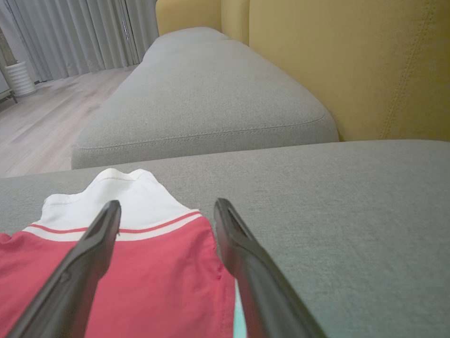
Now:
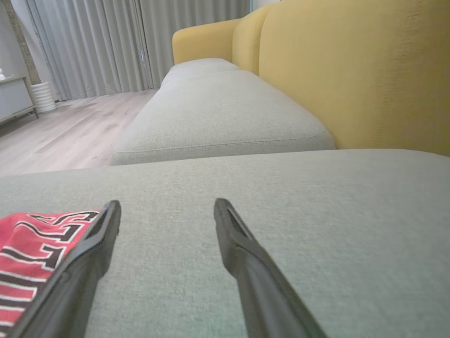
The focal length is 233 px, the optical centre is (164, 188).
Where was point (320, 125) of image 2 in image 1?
[319, 106]
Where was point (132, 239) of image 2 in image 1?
hidden
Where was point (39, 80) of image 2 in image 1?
[14, 60]
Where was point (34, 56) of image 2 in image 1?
[6, 34]
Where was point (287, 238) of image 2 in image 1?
hidden
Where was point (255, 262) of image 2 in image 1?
on the gripper
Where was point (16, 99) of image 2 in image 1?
out of view
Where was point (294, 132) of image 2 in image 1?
[288, 116]
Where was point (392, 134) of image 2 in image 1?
[409, 117]
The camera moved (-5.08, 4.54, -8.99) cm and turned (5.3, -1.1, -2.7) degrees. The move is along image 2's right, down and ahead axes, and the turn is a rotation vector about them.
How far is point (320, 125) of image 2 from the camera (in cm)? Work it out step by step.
Same point in image 1: (319, 106)
Lens distortion: small
Without the rotation = (319, 106) rotated by (-5.3, 1.1, 2.7) degrees = (324, 136)
Parallax in y = 136 - 125 = 11 px
Pixels from centre = 136 - 188 = -52 px
Depth = (focal length * move down - pixels from centre * move ahead) / parallax = (233 * 4.54 - (-52) * (-8.99)) / 11 = (1057.82 - 467.48) / 11 = 590.34 / 11 = 53.7 cm
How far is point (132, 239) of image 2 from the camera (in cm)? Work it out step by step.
Same point in image 1: hidden, so can't triangulate
Depth by eye ~ 23.1 cm
